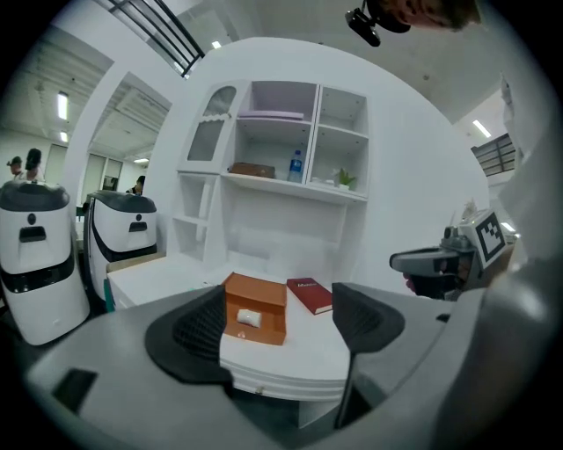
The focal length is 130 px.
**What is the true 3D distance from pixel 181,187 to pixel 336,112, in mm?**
1102

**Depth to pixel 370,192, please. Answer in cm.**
52.8

